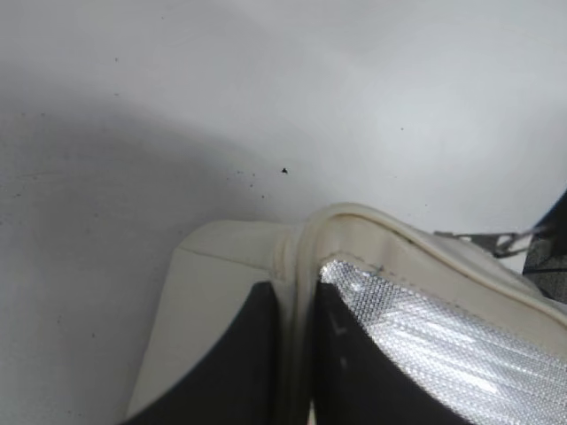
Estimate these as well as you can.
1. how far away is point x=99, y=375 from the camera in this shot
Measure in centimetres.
~22.6 cm
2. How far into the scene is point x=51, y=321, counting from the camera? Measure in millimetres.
~222 mm
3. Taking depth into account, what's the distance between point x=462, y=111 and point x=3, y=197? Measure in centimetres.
~29.5 cm
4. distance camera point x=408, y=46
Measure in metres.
~0.312 m
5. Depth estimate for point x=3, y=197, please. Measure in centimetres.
~22.1 cm
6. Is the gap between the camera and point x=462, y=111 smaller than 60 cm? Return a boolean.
true
